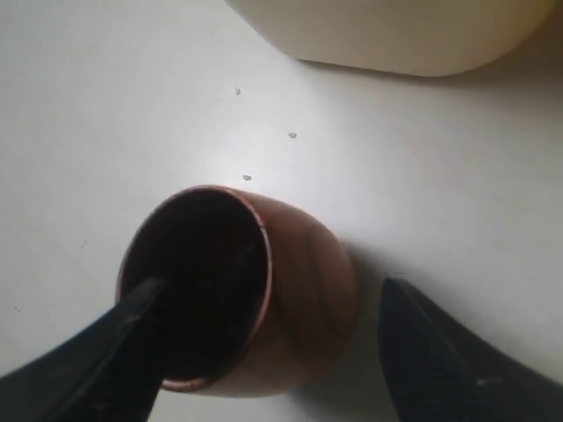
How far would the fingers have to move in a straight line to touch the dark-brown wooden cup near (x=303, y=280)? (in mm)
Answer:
21 mm
